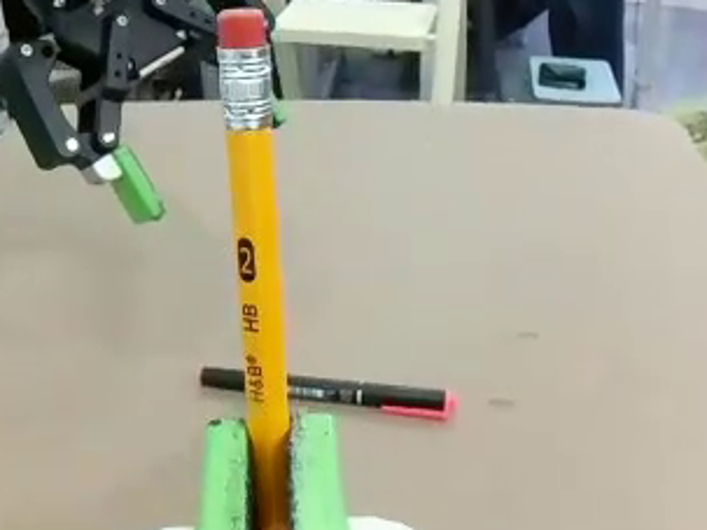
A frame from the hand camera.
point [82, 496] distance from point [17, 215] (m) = 0.284
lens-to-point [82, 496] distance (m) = 0.368
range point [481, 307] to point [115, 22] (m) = 0.258
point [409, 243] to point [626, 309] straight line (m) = 0.144
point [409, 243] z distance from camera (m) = 0.541
